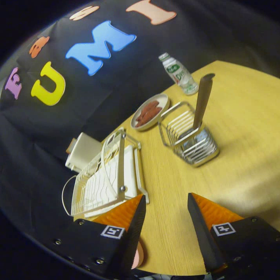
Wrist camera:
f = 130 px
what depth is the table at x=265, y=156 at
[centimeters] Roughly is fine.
~13 centimeters.

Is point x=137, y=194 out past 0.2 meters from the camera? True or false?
True.

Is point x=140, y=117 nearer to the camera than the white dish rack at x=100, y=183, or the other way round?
The white dish rack at x=100, y=183.

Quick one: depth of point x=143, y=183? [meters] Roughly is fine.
~0.30 meters.

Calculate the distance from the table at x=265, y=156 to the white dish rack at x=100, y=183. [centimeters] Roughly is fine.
~51 centimeters.

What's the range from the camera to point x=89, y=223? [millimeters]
~71 millimeters.

